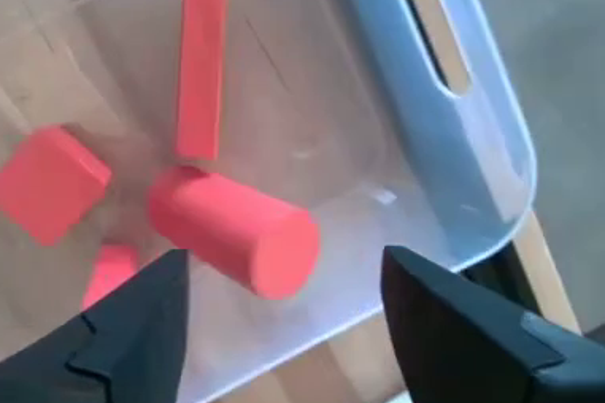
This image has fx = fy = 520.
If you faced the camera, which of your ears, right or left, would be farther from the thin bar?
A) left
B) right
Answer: A
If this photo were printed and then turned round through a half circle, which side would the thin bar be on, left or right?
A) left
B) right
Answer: B
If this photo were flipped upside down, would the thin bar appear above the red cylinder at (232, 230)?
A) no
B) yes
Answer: A
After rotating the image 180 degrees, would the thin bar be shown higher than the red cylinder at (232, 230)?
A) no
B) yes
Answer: A
